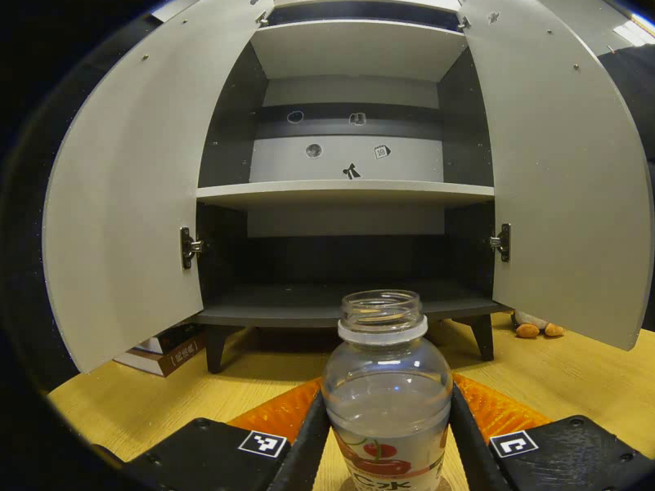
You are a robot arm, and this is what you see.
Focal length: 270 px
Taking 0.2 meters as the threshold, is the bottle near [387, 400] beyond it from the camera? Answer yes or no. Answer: No.
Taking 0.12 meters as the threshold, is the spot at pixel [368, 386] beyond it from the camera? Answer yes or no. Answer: No.
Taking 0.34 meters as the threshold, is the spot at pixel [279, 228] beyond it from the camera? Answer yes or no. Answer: Yes.
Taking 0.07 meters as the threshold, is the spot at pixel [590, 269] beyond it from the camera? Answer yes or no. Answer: Yes.
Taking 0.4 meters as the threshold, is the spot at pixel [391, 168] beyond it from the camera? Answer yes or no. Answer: Yes.
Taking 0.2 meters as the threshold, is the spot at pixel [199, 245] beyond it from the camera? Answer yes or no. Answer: Yes.
